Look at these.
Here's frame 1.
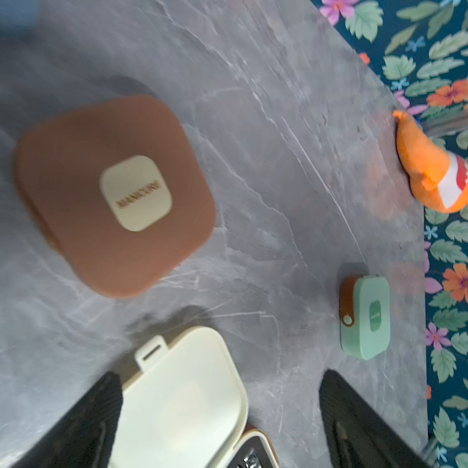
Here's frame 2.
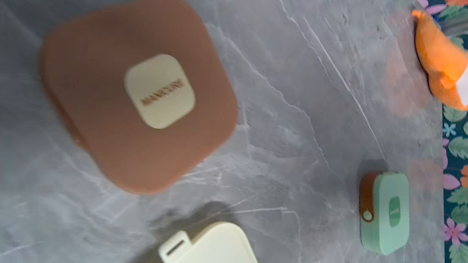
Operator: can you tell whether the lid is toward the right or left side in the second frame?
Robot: left
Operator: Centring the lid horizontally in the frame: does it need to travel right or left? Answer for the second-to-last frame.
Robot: right
